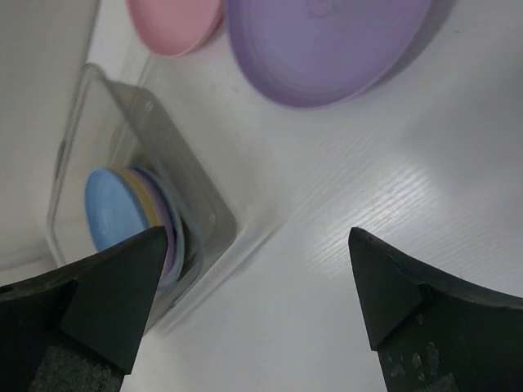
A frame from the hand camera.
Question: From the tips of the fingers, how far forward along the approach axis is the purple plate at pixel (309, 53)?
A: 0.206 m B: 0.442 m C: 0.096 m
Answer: A: 0.206 m

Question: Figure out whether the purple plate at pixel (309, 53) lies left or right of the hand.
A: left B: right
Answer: B: right

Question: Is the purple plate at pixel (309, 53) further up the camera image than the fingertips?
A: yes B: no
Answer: A: yes

